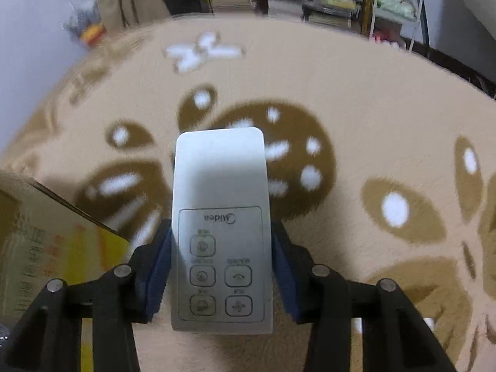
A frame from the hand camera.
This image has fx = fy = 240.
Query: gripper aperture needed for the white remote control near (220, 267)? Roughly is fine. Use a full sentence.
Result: Measured across, the white remote control near (220, 267) comes to 5 centimetres.
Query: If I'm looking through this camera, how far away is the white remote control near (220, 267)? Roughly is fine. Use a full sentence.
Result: In camera coordinates, the white remote control near (220, 267) has a depth of 10 centimetres.
